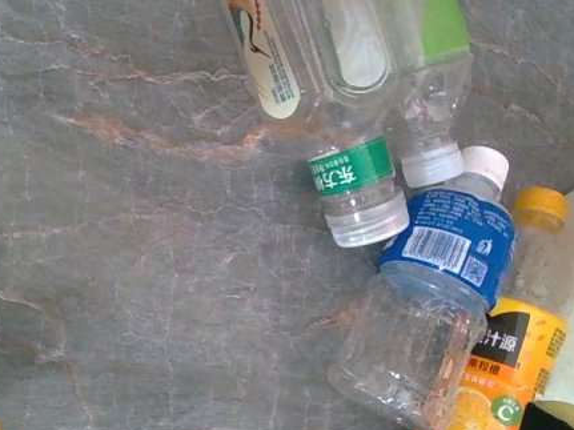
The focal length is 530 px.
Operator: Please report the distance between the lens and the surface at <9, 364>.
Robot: Looks like 0.205m.
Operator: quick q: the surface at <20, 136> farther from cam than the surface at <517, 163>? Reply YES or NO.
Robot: NO
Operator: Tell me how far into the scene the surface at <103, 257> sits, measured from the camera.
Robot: Roughly 0.229m from the viewpoint.
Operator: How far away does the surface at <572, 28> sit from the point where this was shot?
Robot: Approximately 0.441m.
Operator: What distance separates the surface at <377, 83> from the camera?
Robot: Roughly 0.252m.
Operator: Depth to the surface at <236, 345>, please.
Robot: Approximately 0.261m.
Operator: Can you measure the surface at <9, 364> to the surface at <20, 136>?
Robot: Straight line: 0.095m.
